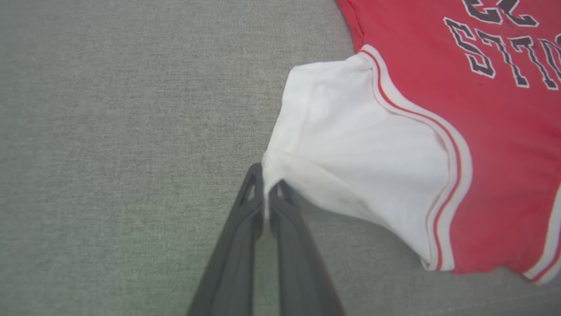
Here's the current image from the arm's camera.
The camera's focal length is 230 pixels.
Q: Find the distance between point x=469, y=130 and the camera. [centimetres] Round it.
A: 15
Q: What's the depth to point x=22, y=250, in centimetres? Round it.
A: 12
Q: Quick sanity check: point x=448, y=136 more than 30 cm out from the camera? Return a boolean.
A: False
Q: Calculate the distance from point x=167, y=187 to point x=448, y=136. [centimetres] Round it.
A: 17
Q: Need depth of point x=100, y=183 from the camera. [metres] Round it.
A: 0.13
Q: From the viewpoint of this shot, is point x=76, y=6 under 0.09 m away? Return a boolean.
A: False
